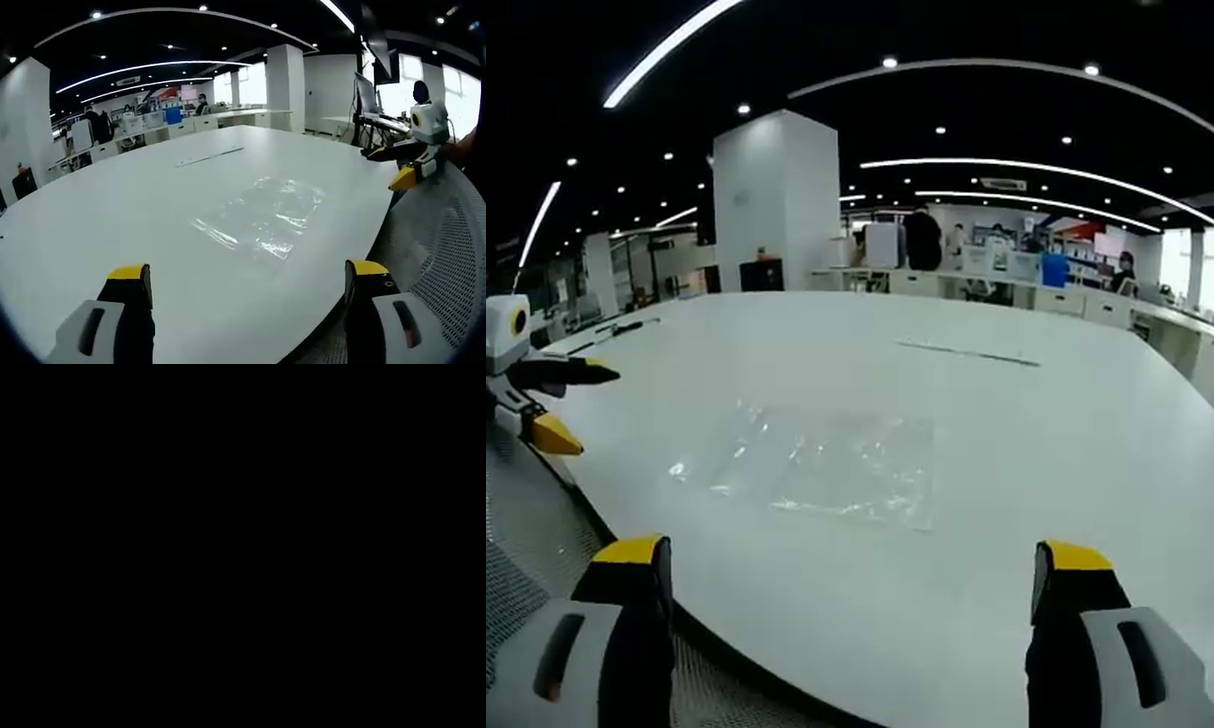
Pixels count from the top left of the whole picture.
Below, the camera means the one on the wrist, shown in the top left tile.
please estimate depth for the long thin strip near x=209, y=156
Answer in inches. ~26.3 inches
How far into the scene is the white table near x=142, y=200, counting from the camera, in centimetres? ~39.8 centimetres
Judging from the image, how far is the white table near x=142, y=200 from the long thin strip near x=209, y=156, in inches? ~13.1 inches
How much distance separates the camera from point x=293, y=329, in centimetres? ~12.8 centimetres
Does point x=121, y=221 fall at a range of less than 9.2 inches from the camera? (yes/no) no
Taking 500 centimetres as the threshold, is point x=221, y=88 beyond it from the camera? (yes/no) yes
